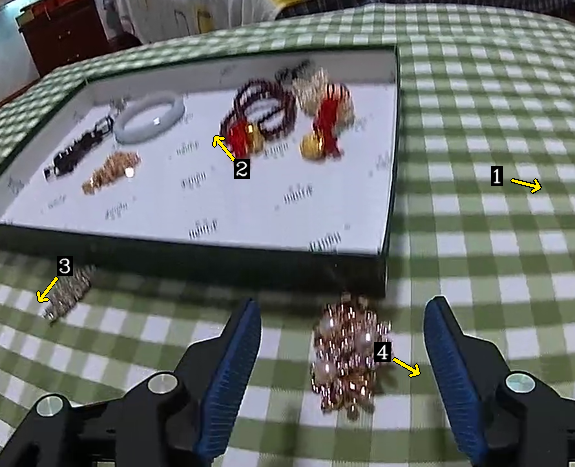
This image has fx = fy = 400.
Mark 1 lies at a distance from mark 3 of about thirty-two centimetres.
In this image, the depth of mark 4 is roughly fifteen centimetres.
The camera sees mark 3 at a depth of twenty-two centimetres.
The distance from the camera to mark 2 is twenty-nine centimetres.
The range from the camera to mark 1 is twenty centimetres.
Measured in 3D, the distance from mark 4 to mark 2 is twenty-two centimetres.
